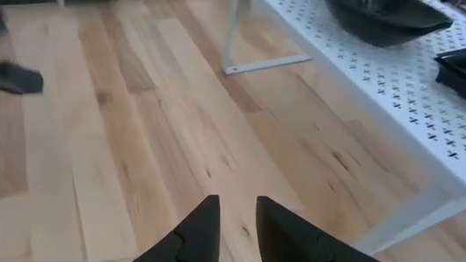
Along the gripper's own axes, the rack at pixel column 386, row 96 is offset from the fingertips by 0.119 meters to the right, 0.025 meters up and 0.118 meters forward.
